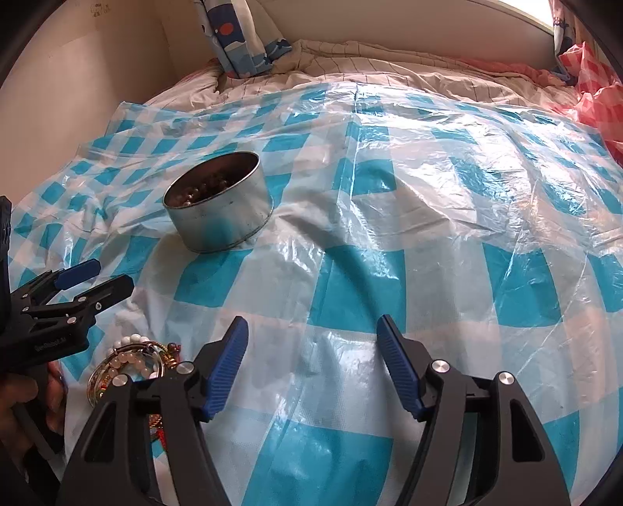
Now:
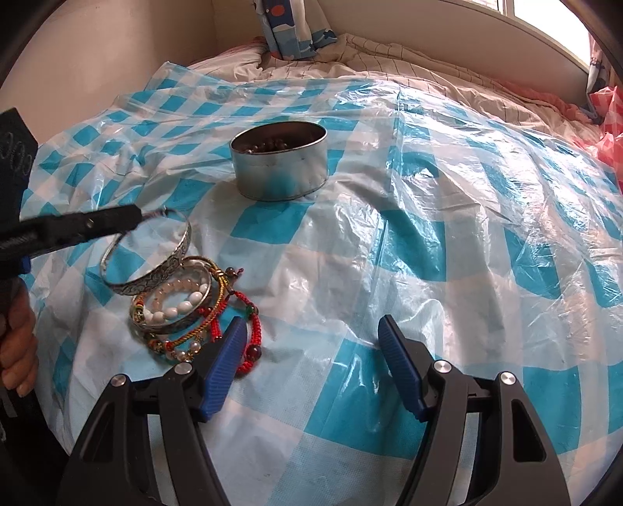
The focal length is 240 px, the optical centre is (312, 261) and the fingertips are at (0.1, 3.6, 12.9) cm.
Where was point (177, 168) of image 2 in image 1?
[127, 225]
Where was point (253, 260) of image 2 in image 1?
[194, 328]
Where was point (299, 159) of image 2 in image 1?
[227, 204]
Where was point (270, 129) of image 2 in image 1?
[207, 167]
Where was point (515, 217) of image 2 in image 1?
[498, 222]
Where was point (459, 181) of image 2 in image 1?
[422, 190]
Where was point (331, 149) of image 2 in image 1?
[276, 175]
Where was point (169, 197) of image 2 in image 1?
[123, 257]
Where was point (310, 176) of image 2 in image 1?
[249, 216]
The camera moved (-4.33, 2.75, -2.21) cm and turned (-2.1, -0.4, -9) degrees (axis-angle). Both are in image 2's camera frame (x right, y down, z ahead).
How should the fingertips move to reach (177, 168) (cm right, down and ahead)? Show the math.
In image 1: (127, 225)
Lens distortion: too large to triangulate
Depth ≈ 23.9 cm
Right of the camera ≈ -16.1 cm
Down from the camera ≈ -11.1 cm
Offset = (right, down, depth) - fingertips = (-16.1, -11.1, 23.9) - (0.1, 3.6, 12.9) = (-16.2, -14.7, 11.0) cm
Between the fingers? no
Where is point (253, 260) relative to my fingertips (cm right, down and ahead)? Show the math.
In image 1: (194, 328)
Lens distortion: too large to triangulate
Depth ≈ 16.6 cm
Right of the camera = (x - centre x) · depth / focal length = (253 - 312) · 16.6 / 240 = -4.1 cm
Down from the camera = (y - centre y) · depth / focal length = (260 - 261) · 16.6 / 240 = -0.1 cm
Offset = (right, down, depth) - fingertips = (-4.1, -0.1, 16.6) - (0.1, 3.6, 12.9) = (-4.2, -3.7, 3.7) cm
Between the fingers? no
